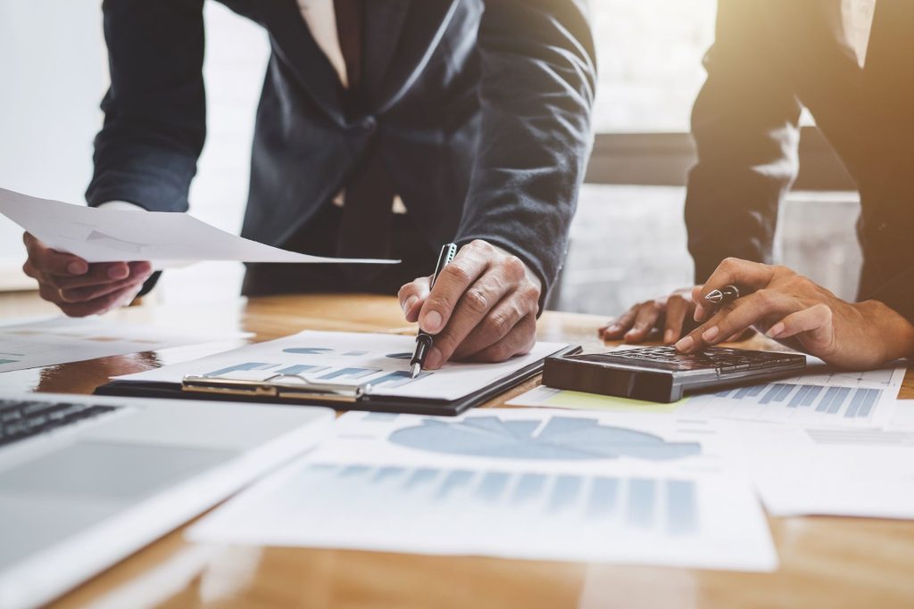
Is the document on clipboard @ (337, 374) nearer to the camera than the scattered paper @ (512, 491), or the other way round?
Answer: the scattered paper
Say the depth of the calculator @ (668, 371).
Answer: 0.702 m
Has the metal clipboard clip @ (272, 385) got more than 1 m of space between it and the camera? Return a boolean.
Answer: false
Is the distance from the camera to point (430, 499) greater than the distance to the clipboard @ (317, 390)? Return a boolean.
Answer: false
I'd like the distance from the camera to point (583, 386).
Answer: 0.722 m
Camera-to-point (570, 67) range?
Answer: 1.030 m
